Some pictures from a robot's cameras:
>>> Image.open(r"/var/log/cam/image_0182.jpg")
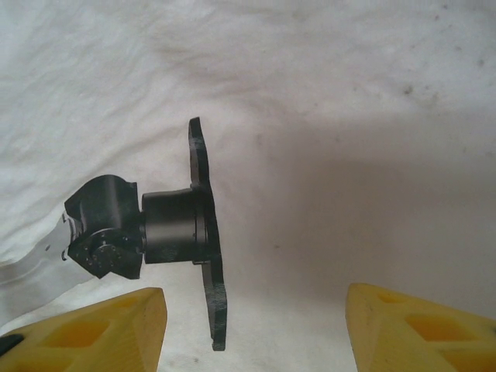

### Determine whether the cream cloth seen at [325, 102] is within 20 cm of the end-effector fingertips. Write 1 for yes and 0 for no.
1

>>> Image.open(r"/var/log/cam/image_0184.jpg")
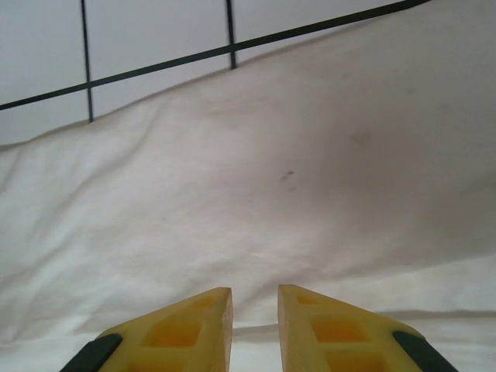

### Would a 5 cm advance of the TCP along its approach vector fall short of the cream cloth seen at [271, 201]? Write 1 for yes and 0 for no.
1

